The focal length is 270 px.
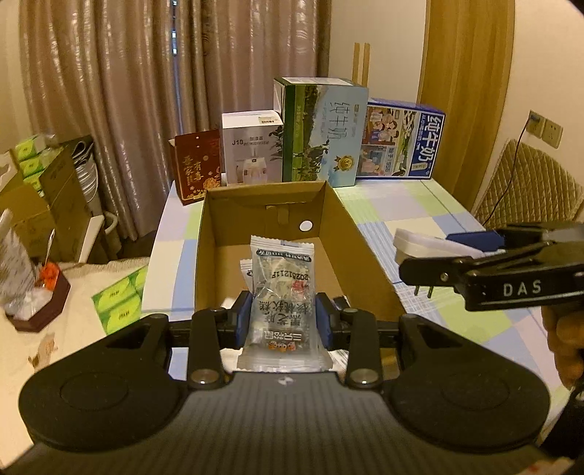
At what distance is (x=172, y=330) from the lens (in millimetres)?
90

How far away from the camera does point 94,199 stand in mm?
1239

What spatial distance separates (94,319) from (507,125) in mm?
1667

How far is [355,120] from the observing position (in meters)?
0.600

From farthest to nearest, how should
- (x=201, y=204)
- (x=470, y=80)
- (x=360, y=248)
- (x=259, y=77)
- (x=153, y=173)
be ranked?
1. (x=153, y=173)
2. (x=259, y=77)
3. (x=470, y=80)
4. (x=201, y=204)
5. (x=360, y=248)

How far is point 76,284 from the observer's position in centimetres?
73.7

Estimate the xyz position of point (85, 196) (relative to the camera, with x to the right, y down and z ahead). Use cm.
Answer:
(-103.5, -18.1, 112.9)

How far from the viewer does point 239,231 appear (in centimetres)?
50.6

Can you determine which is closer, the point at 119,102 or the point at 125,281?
the point at 125,281

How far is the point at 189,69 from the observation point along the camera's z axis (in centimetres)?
116.3

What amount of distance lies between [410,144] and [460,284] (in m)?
0.698

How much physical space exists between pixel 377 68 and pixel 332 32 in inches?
20.75

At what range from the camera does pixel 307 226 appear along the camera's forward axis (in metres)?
0.526

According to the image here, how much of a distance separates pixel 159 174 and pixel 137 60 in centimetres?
71.6

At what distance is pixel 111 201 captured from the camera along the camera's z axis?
143.2 centimetres

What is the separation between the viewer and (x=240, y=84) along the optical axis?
1309 mm

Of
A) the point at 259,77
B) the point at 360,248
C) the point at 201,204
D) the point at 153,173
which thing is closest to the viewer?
the point at 360,248

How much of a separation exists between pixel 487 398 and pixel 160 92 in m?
1.602

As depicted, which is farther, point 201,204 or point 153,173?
point 153,173

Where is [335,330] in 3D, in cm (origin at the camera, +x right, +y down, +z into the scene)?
(1.9, 3.7, 9.6)

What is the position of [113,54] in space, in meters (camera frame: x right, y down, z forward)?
(-0.898, -0.925, 0.986)

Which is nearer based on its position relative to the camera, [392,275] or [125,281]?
[392,275]

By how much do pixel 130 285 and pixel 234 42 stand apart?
1.258 m
